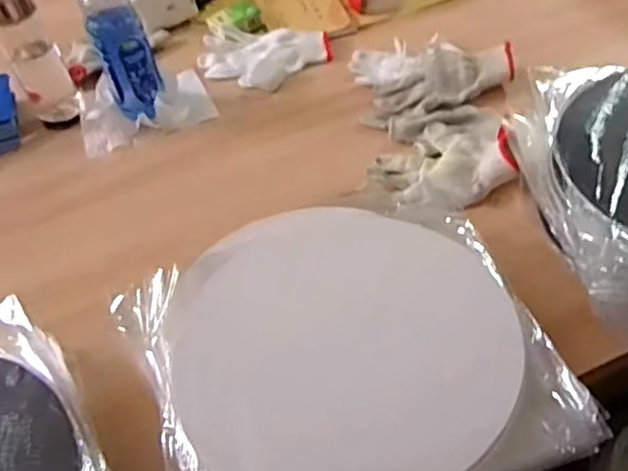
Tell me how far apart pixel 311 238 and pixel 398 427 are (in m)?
0.212

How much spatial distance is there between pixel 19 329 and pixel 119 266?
5.53 inches

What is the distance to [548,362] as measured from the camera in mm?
507

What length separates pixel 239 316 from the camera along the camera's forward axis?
1.905 feet

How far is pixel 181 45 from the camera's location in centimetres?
103.6

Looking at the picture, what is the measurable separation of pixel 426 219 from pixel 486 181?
0.101 metres

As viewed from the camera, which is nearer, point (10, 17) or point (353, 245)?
point (353, 245)

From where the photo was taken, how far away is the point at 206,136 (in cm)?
87.4

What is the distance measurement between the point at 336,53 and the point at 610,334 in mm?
587

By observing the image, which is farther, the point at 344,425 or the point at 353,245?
the point at 353,245

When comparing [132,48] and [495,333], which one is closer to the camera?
[495,333]

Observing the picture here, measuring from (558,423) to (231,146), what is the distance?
549mm

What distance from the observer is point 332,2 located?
1073mm

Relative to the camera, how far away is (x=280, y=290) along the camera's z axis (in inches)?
23.42

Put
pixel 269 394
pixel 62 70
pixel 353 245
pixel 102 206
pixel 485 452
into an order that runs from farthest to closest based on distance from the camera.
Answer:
pixel 62 70 → pixel 102 206 → pixel 353 245 → pixel 269 394 → pixel 485 452

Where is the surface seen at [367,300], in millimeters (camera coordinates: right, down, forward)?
(51, 62, 581)

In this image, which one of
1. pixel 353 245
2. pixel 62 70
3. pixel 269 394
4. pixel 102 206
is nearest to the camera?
pixel 269 394

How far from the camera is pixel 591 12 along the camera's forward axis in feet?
3.292

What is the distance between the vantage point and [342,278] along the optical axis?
1.963 ft

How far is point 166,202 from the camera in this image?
2.601 feet

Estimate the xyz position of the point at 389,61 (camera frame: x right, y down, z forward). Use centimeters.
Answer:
(11.1, -24.7, 92.9)

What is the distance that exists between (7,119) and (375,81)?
0.498 m

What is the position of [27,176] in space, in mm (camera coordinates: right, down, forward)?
(-366, -73, 850)
